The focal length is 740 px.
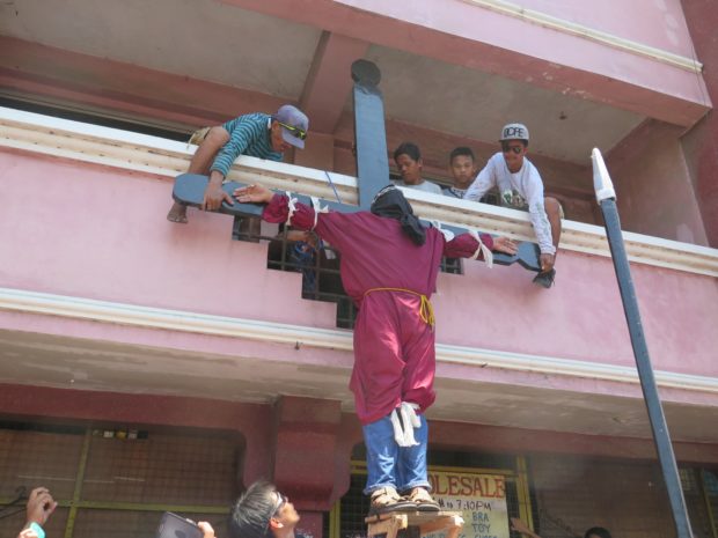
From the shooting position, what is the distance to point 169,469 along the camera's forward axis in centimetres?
555

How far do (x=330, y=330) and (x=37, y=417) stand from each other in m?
2.22

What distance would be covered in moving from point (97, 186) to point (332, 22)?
239 centimetres

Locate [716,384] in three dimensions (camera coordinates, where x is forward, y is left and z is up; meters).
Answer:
(5.54, -2.68, -0.87)

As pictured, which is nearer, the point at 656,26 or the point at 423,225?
the point at 423,225

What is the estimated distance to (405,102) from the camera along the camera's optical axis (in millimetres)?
7387

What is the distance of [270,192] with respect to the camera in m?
4.42

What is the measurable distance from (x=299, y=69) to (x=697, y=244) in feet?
12.9

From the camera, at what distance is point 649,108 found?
6875 mm

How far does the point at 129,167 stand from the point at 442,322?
2.27 metres

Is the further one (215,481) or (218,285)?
(215,481)

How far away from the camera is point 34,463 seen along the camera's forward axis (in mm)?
5332

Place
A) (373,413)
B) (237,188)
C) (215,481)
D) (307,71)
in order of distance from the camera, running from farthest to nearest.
(307,71) > (215,481) > (237,188) > (373,413)

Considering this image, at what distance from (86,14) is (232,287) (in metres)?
3.22

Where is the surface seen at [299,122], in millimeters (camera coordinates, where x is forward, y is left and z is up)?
(4887, 395, 974)

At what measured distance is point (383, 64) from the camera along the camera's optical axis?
689 cm

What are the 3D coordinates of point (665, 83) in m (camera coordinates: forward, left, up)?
(6.84, -2.84, 1.72)

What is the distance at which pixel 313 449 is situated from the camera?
199 inches

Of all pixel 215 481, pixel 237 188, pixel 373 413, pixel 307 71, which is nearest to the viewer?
pixel 373 413

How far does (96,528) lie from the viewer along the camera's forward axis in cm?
521

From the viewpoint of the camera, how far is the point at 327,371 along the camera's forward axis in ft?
15.3

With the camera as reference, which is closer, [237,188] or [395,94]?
[237,188]

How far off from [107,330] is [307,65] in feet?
11.6
